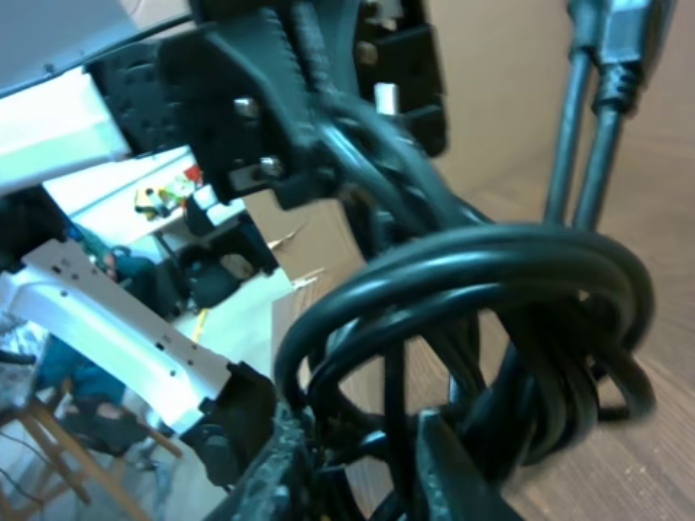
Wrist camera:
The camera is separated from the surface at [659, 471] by 35.2cm.
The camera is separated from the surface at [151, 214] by 368.9cm.
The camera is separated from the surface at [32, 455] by 203.7cm.
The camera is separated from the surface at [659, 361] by 43.4cm.
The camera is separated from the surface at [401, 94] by 17.2cm.
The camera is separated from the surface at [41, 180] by 33.4cm.
